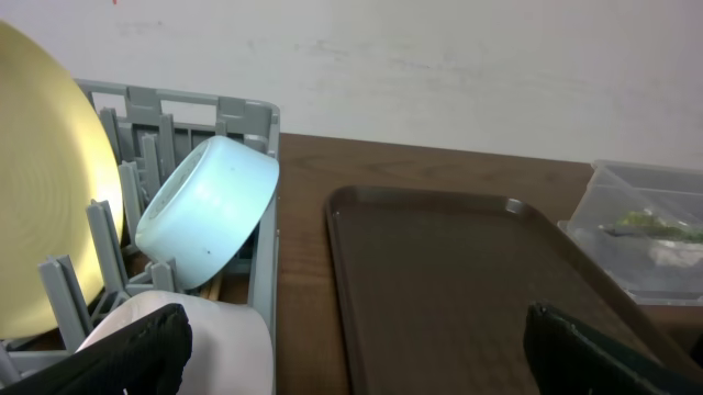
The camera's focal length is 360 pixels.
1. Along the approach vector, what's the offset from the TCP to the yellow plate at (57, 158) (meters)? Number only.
0.170
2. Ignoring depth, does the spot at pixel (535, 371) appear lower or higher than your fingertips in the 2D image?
lower
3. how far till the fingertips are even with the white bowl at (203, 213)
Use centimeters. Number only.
12.4
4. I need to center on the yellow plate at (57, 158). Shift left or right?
left
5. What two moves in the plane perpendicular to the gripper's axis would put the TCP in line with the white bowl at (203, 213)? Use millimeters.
left by 93, then down by 34
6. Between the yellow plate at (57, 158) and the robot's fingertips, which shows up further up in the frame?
the yellow plate at (57, 158)
